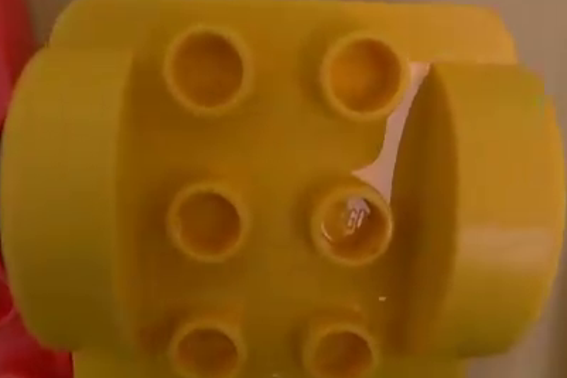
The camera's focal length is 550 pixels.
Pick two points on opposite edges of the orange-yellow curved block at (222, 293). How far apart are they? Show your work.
Actual size ≈ 5.5 cm
Edges: (14, 293), (545, 293)
Size in pixels = 545 − 14 = 531 px
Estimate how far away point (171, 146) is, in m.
0.060
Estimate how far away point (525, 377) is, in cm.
9.3
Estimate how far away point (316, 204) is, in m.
0.060
